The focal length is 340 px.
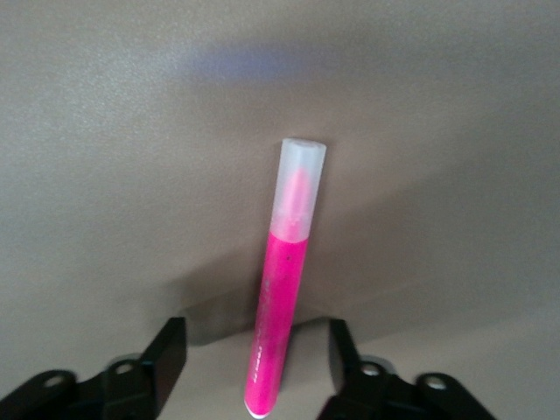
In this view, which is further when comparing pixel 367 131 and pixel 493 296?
pixel 493 296

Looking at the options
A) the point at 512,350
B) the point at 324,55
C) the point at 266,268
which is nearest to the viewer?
the point at 324,55

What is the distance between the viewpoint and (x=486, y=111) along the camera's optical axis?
0.397 feet

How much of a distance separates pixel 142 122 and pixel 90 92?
0.02 meters

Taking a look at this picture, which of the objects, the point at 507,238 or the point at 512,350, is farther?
the point at 512,350

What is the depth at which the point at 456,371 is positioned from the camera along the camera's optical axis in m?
0.17

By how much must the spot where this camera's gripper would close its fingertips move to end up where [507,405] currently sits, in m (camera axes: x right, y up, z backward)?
(0.129, -0.042, -0.012)

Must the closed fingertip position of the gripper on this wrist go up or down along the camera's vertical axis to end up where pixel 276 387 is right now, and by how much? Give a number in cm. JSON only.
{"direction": "down", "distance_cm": 2.3}

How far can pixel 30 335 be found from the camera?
0.16 m

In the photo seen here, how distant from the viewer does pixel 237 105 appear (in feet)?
0.39

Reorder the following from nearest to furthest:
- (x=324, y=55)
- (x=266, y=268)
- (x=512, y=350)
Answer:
(x=324, y=55)
(x=266, y=268)
(x=512, y=350)

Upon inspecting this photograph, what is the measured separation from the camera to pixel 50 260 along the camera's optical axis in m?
0.14

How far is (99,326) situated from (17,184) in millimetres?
71

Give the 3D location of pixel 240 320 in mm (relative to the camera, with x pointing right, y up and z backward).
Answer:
(-19, -50, -154)

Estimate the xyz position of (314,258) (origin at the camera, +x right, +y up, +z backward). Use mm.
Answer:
(14, -20, -143)

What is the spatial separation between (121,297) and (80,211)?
0.137 feet

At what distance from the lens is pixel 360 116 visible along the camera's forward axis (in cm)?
12.2

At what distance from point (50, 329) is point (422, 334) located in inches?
6.82

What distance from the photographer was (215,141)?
0.12 meters

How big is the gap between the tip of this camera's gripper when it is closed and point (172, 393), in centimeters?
5.6

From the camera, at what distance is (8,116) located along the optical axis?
0.395 feet

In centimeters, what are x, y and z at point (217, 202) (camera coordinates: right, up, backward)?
(-2.5, 0.3, -13.3)

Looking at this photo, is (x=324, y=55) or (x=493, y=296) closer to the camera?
(x=324, y=55)

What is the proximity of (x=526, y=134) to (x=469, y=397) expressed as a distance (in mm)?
94

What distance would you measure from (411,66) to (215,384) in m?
0.17

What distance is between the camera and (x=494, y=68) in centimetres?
11.6

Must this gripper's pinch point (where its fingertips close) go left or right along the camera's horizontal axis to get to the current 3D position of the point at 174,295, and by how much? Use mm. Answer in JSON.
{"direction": "left", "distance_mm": 37}
